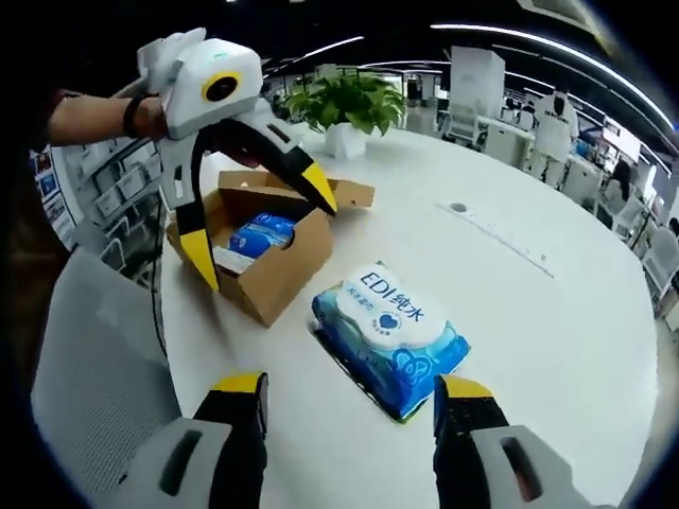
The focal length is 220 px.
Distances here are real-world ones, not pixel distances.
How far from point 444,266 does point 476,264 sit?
0.195 feet

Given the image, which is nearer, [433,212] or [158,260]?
[433,212]

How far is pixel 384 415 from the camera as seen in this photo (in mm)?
186

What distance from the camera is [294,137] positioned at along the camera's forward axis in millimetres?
163

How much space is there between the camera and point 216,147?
171 millimetres

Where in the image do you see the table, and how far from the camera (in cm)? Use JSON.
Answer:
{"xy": [529, 308], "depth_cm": 24.9}

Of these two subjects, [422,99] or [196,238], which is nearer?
[196,238]

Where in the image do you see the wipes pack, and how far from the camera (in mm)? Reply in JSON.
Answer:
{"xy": [388, 335], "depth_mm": 173}

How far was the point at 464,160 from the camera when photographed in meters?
0.675

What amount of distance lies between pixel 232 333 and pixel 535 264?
50.0 cm

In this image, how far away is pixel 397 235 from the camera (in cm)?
37.4

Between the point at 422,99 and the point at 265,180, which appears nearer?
the point at 265,180

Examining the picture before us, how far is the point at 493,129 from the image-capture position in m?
2.015

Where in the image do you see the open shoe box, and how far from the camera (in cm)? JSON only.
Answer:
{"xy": [289, 270], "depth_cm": 26.6}

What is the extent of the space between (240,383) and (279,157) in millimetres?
162

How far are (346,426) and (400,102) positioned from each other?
0.783 meters

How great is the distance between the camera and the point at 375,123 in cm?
59.6

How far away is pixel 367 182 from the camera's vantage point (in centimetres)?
53.0

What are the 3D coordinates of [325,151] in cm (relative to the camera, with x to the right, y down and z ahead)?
(-9.9, -47.3, 77.2)

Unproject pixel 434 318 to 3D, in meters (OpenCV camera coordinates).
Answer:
(0.072, 0.039, 0.181)
